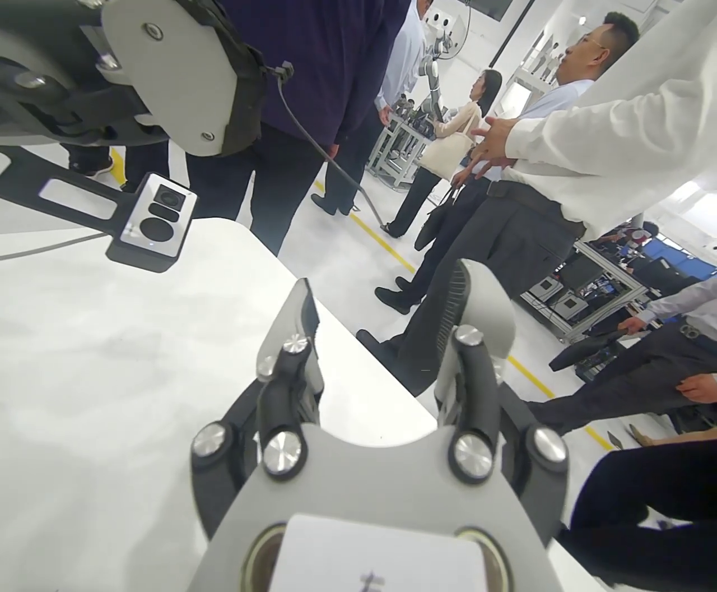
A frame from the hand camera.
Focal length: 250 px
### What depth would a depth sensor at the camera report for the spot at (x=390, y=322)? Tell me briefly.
Close to 1.7 metres.

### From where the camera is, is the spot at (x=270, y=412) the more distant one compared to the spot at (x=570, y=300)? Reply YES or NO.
NO

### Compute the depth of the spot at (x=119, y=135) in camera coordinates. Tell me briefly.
It's roughly 0.1 metres from the lens.

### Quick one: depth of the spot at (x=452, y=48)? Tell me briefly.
It's roughly 3.3 metres from the lens.

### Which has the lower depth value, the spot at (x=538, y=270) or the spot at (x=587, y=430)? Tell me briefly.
It looks like the spot at (x=538, y=270) is nearer.

